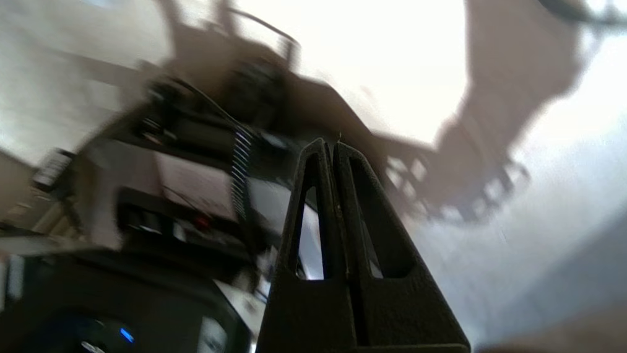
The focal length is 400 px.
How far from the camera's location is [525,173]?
655 mm

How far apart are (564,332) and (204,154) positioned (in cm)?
93.1

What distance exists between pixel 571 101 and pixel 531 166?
0.412ft

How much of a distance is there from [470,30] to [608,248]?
48.8 centimetres

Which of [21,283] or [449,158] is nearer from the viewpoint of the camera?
[21,283]

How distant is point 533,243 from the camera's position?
0.76 meters

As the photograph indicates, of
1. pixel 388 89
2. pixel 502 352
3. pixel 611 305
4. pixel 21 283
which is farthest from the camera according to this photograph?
pixel 502 352

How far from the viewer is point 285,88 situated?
0.65 metres

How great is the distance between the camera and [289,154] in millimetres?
464

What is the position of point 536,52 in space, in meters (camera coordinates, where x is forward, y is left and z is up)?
(0.521, -0.288, 0.160)

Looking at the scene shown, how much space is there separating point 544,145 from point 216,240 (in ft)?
1.66

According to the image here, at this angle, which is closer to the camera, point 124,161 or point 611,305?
point 124,161

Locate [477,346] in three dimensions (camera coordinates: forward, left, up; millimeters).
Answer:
(1076, -434, -452)

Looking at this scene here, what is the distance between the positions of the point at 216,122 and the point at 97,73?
387 millimetres

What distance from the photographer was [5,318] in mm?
309

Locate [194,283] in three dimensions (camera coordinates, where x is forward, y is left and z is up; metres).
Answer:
(0.400, 0.121, -0.108)

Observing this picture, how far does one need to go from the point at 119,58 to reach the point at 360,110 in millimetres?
429

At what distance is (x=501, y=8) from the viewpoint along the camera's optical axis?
1.626 feet

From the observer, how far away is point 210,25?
1.981 feet

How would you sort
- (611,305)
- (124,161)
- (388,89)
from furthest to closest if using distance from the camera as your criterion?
1. (611,305)
2. (388,89)
3. (124,161)

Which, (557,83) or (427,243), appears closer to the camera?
(557,83)

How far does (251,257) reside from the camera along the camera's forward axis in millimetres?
523

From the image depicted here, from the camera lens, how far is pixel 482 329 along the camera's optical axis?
1019mm
